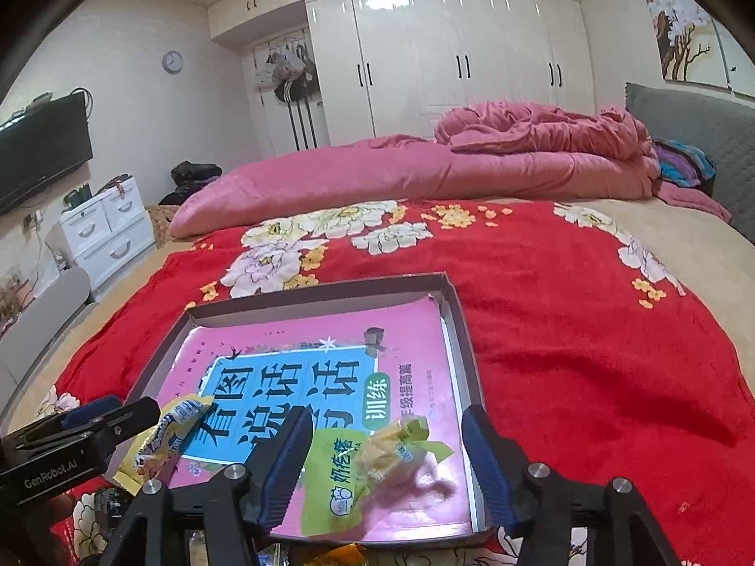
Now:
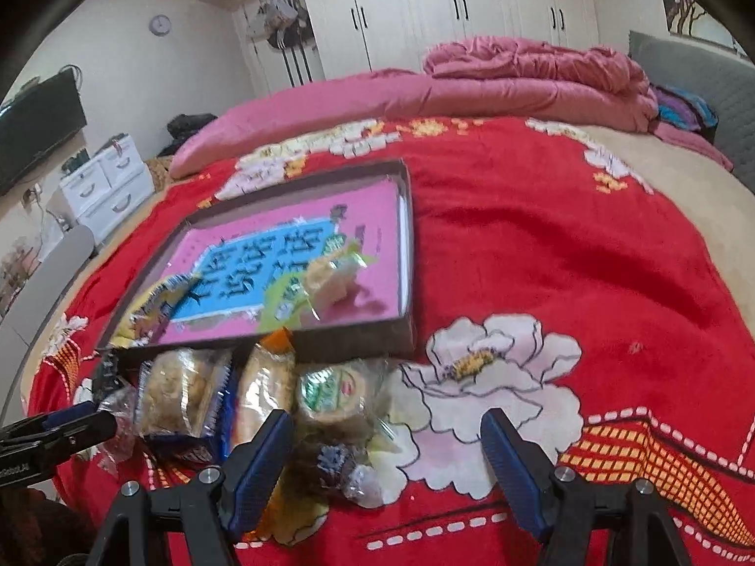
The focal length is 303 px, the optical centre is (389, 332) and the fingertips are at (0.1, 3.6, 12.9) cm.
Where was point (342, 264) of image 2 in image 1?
[409, 453]
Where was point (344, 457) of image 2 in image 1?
out of view
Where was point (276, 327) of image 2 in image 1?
[340, 533]
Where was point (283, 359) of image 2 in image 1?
out of view
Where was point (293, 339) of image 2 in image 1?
[365, 552]
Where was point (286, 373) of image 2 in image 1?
out of view
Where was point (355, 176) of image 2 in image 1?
[390, 290]
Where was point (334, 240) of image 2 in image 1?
[376, 383]
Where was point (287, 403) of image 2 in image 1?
out of view
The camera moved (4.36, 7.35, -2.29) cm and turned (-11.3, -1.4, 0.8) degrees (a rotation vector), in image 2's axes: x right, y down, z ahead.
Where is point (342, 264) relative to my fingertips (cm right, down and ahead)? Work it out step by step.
In image 1: (409, 453)
Lens distortion: small
With the camera's turn undone = (409, 453) rotated by (11.3, 1.4, -0.8) degrees = (416, 388)
Shift in y = 388 - 264 = 124 px
Pixels from centre = 388 - 332 = 56 px
Depth = (focal length * move down - pixels from centre * move ahead) / shift = (303 * 7.35 - 56 * (-2.29)) / 124 = (2227.05 - (-128.24)) / 124 = 2355.29 / 124 = 19.0 cm
Right of the camera = (x - centre x) * depth / focal length = (342 - 389) * 19.0 / 303 = -2.9 cm
Down from the camera = (y - centre y) * depth / focal length = (264 - 332) * 19.0 / 303 = -4.3 cm
Offset = (right, down, depth) - fingertips = (-2.9, -4.3, 19.0) - (0.1, 3.6, 12.9) = (-3.0, -7.9, 6.1) cm
Would closing now pinch that exact spot? no
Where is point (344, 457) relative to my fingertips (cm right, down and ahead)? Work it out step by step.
In image 1: out of view, so can't triangulate
Depth ≈ 11.4 cm
Right of the camera ≈ -1.8 cm
Down from the camera ≈ 5.0 cm
Offset = (right, down, depth) - fingertips = (-1.8, 5.0, 11.4) - (0.1, 3.6, 12.9) = (-1.9, 1.4, -1.5) cm
Would closing now pinch that exact spot? yes
